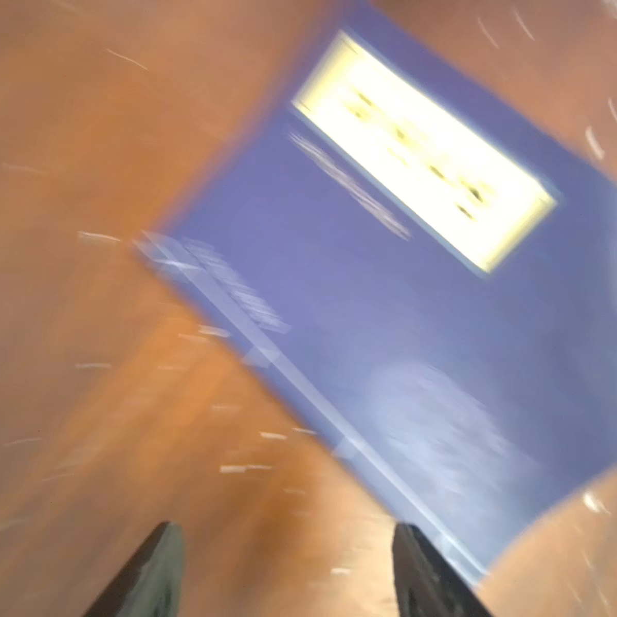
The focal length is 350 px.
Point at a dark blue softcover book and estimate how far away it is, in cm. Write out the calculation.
Location: (475, 313)
Edge pixels: (306, 425), (575, 156)
Span in pixels = √((575 - 306)² + (425 - 156)²) = 380 px
Physical span ≈ 17.9 cm
Depth = focal length · physical span / span in pixels = 350 · 17.9 / 380 = 16.5 cm
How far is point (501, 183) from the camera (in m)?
0.165
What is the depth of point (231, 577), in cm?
13.4
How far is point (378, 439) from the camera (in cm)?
14.4
